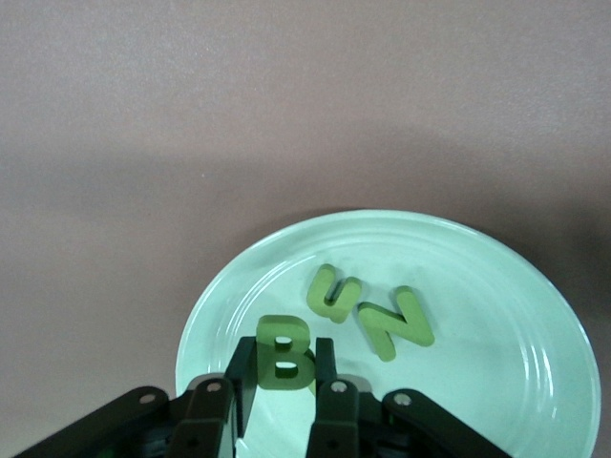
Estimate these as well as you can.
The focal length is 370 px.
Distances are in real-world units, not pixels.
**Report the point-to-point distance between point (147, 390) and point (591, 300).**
7.7 inches

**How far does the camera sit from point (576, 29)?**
5.9 inches

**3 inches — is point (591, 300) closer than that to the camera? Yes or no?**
No

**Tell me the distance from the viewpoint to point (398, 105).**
6.6 inches

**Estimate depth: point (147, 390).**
4.4 inches

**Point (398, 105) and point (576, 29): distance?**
3.0 inches

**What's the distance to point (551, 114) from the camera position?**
6.3 inches

